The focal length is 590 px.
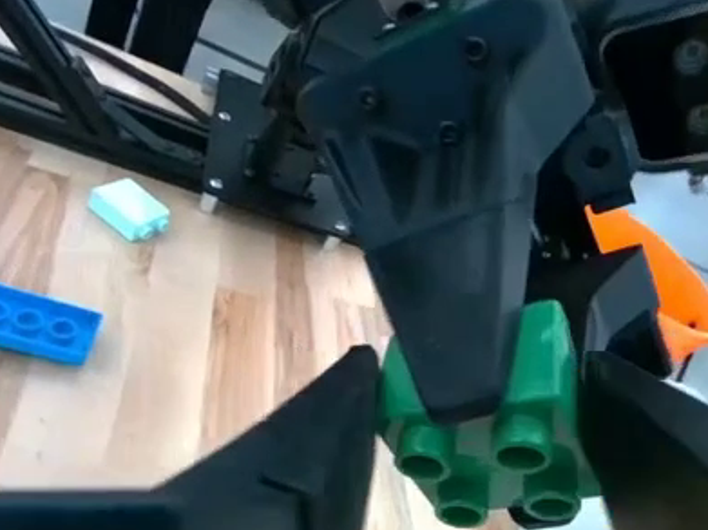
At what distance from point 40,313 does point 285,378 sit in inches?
5.61

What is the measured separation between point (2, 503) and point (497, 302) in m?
0.070

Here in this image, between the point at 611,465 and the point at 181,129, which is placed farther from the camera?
the point at 181,129

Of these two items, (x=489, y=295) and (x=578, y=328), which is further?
(x=578, y=328)

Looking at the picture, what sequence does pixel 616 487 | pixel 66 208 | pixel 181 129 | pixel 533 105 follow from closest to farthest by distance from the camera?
pixel 616 487, pixel 533 105, pixel 66 208, pixel 181 129

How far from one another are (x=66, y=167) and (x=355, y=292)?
9.00 inches

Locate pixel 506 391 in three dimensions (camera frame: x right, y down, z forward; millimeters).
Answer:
(24, 20, 89)

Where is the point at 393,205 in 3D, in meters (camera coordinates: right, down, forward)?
(0.008, -0.011, 0.114)

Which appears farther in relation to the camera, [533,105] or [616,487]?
[533,105]

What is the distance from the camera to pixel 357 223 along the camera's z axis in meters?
0.115

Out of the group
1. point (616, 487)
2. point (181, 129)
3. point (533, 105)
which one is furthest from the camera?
point (181, 129)

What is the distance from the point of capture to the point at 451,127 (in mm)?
124

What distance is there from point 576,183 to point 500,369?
9.2 centimetres

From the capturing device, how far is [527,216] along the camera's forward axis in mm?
102

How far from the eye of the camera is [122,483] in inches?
11.79

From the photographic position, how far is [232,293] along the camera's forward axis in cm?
42.7

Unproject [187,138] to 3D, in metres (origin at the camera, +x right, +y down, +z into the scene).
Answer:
(-0.136, -0.105, 0.511)

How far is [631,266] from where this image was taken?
0.145 meters

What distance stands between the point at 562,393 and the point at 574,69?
0.067 m

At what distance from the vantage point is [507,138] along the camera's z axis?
0.106 meters

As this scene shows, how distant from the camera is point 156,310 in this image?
1.267 feet

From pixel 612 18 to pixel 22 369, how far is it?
0.313 meters

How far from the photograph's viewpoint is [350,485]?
8.1cm
